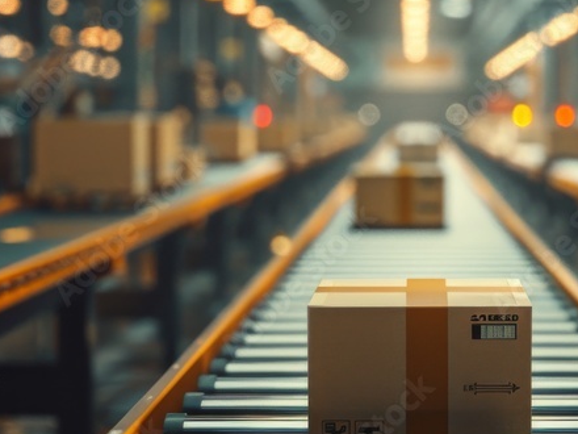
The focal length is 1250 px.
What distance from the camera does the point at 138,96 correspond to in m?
14.6

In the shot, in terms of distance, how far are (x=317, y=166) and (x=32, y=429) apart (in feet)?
51.4

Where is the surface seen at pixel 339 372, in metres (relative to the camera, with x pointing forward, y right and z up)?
(3.13, 0.13, -0.39)

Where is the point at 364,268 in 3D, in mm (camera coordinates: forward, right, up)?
(6687, 406, -279)

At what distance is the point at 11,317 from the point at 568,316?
8.70 ft

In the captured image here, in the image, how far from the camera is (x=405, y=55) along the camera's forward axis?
5097 centimetres

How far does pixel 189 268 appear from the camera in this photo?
15244 mm

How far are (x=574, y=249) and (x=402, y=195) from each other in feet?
29.2

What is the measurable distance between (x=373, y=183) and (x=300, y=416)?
204 inches

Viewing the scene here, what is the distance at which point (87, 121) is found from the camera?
938cm

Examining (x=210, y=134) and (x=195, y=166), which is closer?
(x=195, y=166)

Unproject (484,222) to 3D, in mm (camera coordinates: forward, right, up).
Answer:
(9358, 1476, -45)

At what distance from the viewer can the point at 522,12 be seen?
1076 inches

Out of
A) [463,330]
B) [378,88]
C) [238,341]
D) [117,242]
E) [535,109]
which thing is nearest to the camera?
[463,330]

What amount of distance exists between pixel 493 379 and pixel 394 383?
0.25 m

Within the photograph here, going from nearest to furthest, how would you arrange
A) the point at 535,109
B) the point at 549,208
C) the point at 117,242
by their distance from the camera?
1. the point at 117,242
2. the point at 549,208
3. the point at 535,109

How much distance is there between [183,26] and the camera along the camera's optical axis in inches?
818

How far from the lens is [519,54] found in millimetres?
34736

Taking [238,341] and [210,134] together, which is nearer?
[238,341]

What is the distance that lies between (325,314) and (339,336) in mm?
65

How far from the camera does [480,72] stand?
51.9m

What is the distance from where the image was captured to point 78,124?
9359 millimetres

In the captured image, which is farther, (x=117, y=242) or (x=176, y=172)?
(x=176, y=172)
